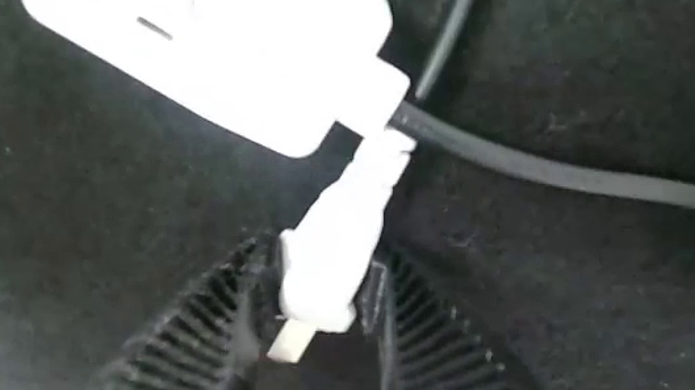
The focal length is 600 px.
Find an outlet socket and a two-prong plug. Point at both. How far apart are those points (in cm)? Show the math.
Outlet socket: pixel (206, 19), depth ~ 8.8 cm
Two-prong plug: pixel (338, 238), depth ~ 11.1 cm
Difference across the image ~ 4.0 cm
Depth difference = 11.1 - 8.8 = 2.3 cm
Distance = sqrt(difference across the image**2 + depth difference**2) = sqrt(4.0**2 + 2.3**2) = 4.6 cm
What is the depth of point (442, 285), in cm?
10.9
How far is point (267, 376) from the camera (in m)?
0.14
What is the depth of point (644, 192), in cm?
10.8
